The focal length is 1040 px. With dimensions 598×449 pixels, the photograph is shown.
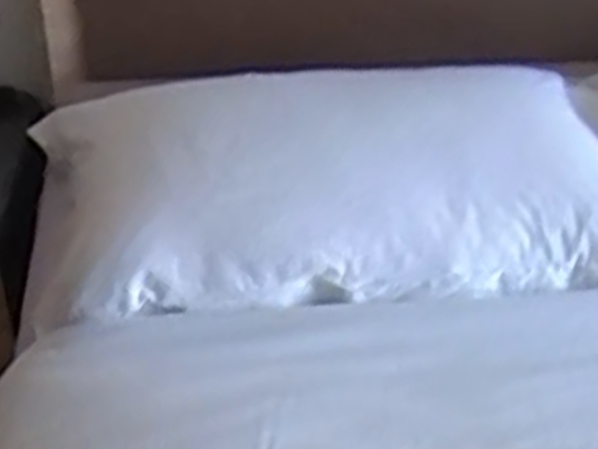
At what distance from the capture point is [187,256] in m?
1.165

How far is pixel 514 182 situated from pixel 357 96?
10.87 inches

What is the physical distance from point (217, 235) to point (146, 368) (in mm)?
162

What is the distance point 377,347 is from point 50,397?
0.347m

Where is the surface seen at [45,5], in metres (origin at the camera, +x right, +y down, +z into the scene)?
(-0.368, -0.318, 1.519)

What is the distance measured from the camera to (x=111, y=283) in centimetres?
114.0

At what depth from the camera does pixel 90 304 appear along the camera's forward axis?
1.154 meters

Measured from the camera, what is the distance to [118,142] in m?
1.286

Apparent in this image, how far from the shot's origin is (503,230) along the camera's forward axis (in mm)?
1173

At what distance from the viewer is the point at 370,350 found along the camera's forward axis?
109.5 cm

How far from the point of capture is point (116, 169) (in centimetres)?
126.4

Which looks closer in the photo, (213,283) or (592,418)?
(592,418)

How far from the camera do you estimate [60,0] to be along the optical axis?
1537 millimetres

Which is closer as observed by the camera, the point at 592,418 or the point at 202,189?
the point at 592,418

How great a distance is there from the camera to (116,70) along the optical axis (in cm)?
156.2

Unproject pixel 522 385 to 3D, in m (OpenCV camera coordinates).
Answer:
(0.228, 0.164, 1.061)

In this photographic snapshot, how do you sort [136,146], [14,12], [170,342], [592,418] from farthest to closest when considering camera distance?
[14,12]
[136,146]
[170,342]
[592,418]

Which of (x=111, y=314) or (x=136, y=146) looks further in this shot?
(x=136, y=146)

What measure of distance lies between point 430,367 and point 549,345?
0.130m

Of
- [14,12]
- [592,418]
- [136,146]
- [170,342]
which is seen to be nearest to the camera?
[592,418]

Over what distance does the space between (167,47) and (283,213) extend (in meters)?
0.524

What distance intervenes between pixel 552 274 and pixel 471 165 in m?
0.156

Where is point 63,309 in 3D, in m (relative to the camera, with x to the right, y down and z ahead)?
(-0.259, 0.093, 1.177)
